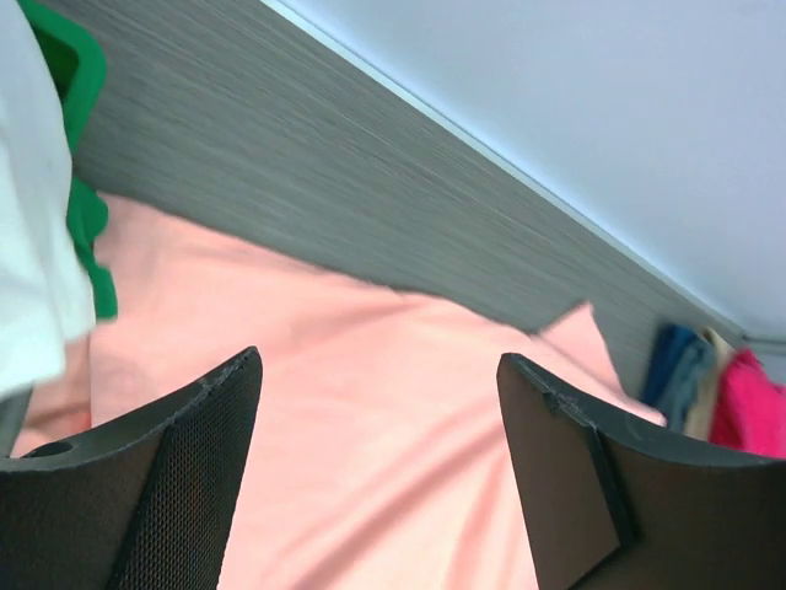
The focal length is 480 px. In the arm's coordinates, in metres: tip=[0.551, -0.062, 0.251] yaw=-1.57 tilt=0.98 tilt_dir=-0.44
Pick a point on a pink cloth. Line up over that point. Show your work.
Pink cloth: pixel (381, 486)
Going straight down, the gripper lands at: (212, 315)
Gap right in the picture ≈ 0.141 m
Gap up in the picture ≈ -0.158 m
Picture right, in the arm's axes = (cos(yaw), sin(yaw)) = (cos(-1.57), sin(-1.57)) = (0.001, -1.000)
Picture up, in the arm's axes = (-sin(yaw), cos(yaw)) = (1.000, 0.001)
Move = gap right × picture right + gap up × picture up = 0.141 × (0.001, -1.000) + (-0.158) × (1.000, 0.001) = (-0.158, -0.141) m
Goal = tip + move = (0.551, -0.062) + (-0.158, -0.141) = (0.393, -0.203) m
Distance to move = √((-0.158)² + (-0.141)²) = 0.212 m
Lined up to begin with (within 0.02 m)? 0.212 ≥ 0.02, so no
